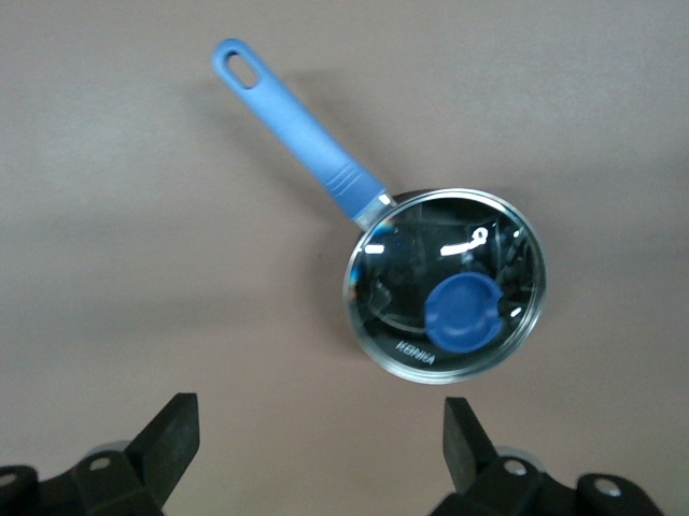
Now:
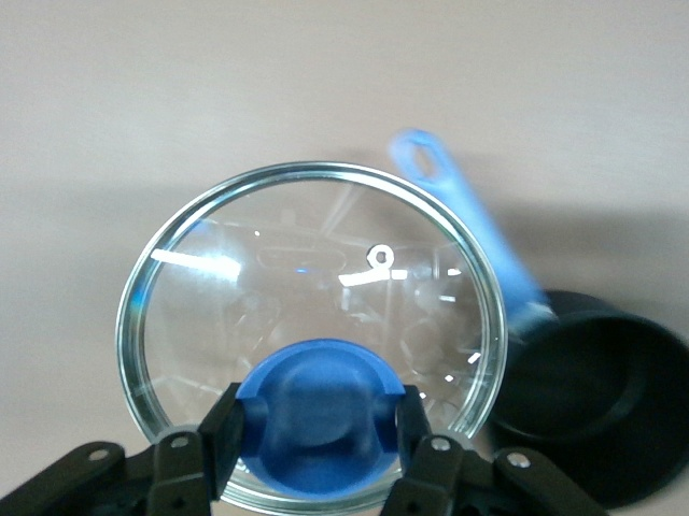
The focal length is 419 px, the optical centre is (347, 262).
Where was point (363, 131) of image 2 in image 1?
[209, 62]
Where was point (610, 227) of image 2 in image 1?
[454, 124]
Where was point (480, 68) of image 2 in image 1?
out of view
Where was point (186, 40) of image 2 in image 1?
out of view
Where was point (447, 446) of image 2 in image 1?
on the gripper
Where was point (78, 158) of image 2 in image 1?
out of view
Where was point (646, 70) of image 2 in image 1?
out of view
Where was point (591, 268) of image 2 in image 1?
[444, 165]
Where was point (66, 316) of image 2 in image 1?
out of view
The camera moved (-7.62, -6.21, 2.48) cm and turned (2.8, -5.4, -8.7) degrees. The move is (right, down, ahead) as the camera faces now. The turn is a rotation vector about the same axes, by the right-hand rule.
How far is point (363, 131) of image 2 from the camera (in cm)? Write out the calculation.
In image 1: (209, 62)
Lens distortion: small
Corrected for the turn = (209, 62) rotated by (-2.8, 5.4, 8.7) degrees = (283, 76)
Parallax in x = 283 - 363 = -80 px
Pixels from centre = 283 - 347 = -64 px
Depth = (focal length · move right - pixels from centre · move ahead) / parallax = (419 · (-7.62) - (-64) · 2.48) / (-80) = (-3192.78 - (-158.72)) / (-80) = -3034.06 / (-80) = 37.9 cm
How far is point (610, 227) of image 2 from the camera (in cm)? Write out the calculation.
In image 1: (454, 124)
Lens distortion: small
Corrected for the turn = (454, 124) rotated by (-2.8, 5.4, 8.7) degrees = (514, 163)
Parallax in x = 514 - 610 = -96 px
Pixels from centre = 514 - 347 = 167 px
Depth = (focal length · move right - pixels from centre · move ahead) / parallax = (419 · (-7.62) - 167 · 2.48) / (-96) = (-3192.78 - 414.16) / (-96) = -3606.94 / (-96) = 37.6 cm
